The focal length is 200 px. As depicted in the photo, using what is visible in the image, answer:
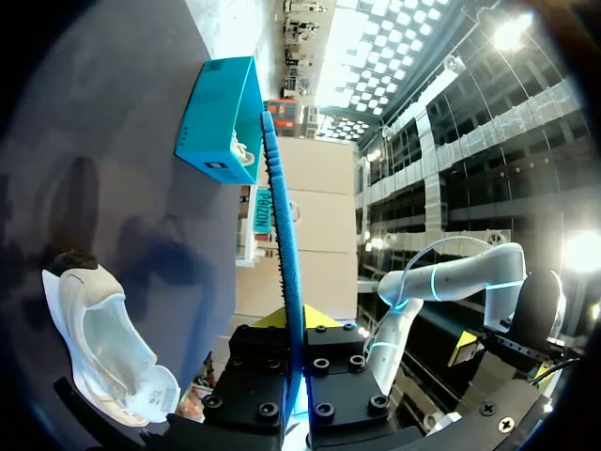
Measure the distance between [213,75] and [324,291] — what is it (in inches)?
87.12

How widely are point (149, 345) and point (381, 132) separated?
8.444 metres

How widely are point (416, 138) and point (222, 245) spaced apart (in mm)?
6642

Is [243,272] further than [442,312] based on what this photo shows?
No

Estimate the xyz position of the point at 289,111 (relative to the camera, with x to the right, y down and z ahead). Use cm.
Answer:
(-19.7, -257.8, 376.4)

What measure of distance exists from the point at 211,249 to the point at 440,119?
20.316 ft

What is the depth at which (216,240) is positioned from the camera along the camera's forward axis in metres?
0.717

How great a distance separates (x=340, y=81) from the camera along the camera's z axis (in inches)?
202.61

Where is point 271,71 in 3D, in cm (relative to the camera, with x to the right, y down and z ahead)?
(-84.0, -494.4, 471.8)

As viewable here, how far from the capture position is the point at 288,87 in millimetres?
5470

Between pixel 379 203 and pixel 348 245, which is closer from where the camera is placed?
pixel 348 245

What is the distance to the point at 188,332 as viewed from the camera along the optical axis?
457 mm

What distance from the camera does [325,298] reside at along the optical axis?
7.163 ft

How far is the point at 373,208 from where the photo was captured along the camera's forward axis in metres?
7.307

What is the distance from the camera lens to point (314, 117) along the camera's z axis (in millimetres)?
3795

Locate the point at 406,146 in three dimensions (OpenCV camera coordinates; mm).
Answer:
(3607, -2824, 5547)

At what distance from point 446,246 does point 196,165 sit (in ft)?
17.187

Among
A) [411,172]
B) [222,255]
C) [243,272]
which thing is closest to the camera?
[222,255]

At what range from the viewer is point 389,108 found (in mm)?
6025

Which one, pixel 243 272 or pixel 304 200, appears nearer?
pixel 243 272

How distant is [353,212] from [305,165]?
896 mm

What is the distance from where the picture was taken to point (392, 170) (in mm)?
6363

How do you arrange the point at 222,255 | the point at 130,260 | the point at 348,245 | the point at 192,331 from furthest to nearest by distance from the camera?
the point at 348,245
the point at 222,255
the point at 192,331
the point at 130,260
